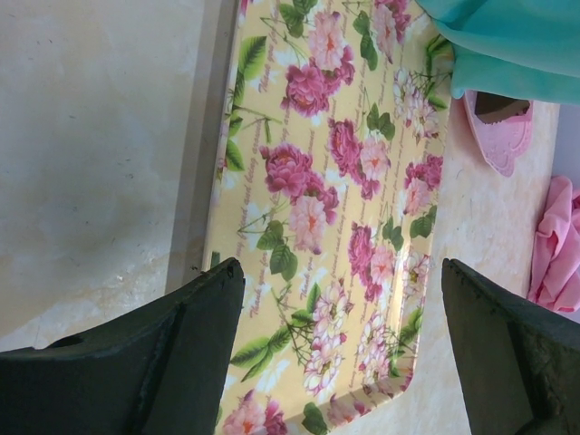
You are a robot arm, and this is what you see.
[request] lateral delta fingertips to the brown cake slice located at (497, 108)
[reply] Right by 16 cm
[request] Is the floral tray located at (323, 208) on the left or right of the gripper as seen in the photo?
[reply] Left
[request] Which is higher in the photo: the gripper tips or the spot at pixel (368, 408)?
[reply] The gripper tips
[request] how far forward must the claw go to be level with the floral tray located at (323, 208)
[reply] 8 cm
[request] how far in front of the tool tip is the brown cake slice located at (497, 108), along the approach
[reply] 26 cm
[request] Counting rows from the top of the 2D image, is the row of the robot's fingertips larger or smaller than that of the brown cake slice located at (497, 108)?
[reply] Larger
